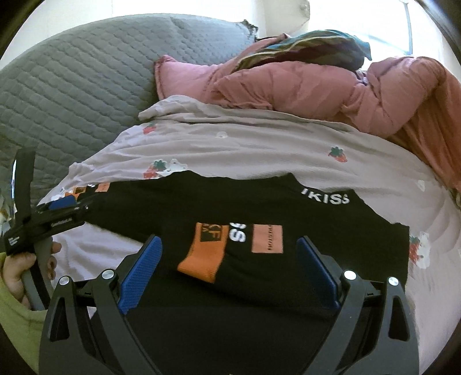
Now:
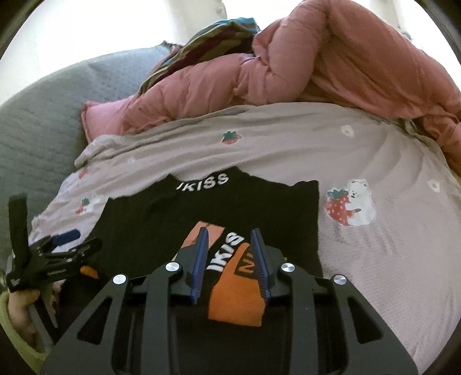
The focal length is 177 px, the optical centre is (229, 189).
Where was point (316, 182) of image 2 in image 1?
[408, 227]
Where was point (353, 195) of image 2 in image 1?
[420, 244]
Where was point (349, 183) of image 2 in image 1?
[420, 233]
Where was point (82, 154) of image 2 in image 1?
[151, 108]
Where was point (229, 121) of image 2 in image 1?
[332, 135]
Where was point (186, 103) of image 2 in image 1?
[296, 99]
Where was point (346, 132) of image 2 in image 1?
[420, 186]
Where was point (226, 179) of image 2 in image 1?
[347, 200]
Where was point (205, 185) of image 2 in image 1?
[332, 200]
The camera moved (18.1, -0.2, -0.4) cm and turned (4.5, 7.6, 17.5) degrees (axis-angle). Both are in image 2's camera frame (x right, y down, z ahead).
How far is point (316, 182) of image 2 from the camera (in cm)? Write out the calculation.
In image 1: (408, 227)
Lens distortion: too large to triangulate
Depth by eye ≈ 22.6 cm
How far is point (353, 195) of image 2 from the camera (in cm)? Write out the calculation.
In image 1: (420, 244)
Lens distortion: too large to triangulate
Depth by eye ≈ 21.6 cm
